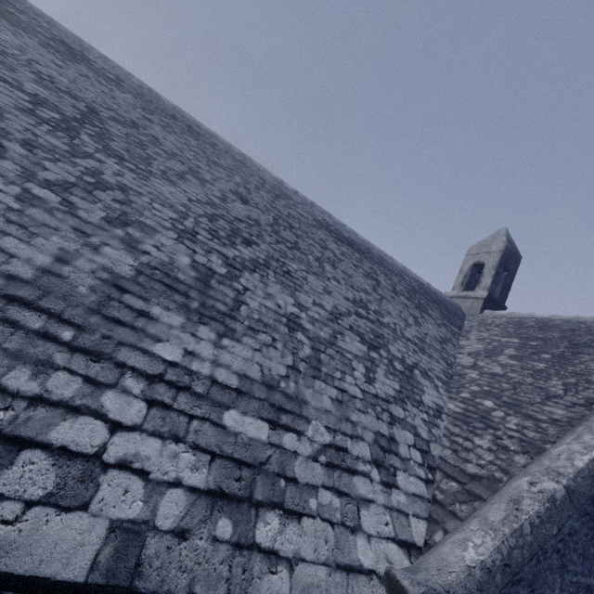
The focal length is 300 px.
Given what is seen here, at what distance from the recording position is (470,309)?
38.0ft

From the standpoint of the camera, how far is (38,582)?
1.77 metres

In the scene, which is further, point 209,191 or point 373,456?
point 209,191

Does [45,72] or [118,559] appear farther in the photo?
[45,72]

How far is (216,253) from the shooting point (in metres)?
4.78

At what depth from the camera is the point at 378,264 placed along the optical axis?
951cm

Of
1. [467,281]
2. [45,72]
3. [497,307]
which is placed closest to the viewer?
[45,72]

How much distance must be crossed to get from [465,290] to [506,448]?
929 cm

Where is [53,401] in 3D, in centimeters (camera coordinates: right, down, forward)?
(-192, 82, 234)

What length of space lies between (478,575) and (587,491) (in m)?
1.92

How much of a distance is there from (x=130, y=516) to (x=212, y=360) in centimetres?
156

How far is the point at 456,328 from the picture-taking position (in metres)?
9.67

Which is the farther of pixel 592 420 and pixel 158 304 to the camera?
pixel 592 420

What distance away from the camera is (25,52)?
18.6ft

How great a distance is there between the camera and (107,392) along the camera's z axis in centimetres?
260

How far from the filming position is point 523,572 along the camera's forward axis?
10.2ft

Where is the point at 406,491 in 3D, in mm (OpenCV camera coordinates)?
(1428, 2546, 3889)

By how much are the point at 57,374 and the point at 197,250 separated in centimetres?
254

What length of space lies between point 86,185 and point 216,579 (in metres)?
4.68

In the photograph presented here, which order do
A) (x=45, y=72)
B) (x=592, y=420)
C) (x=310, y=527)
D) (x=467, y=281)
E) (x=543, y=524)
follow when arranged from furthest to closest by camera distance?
(x=467, y=281)
(x=45, y=72)
(x=592, y=420)
(x=543, y=524)
(x=310, y=527)

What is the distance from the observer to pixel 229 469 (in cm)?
279

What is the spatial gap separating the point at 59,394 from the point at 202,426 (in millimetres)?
1208

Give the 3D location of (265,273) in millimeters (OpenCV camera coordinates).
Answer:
(-550, -418, 5250)
